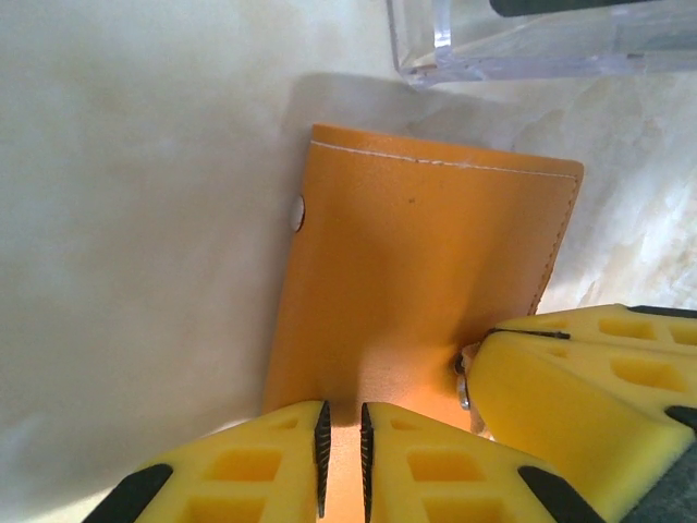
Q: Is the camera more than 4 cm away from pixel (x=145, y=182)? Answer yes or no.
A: yes
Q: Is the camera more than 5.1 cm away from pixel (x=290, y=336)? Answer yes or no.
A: yes
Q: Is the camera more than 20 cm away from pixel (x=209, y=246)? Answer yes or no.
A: no
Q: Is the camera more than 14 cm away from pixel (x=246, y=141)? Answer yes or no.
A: no
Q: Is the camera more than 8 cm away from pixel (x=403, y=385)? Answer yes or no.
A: yes
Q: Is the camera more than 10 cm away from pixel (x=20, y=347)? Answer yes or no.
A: no
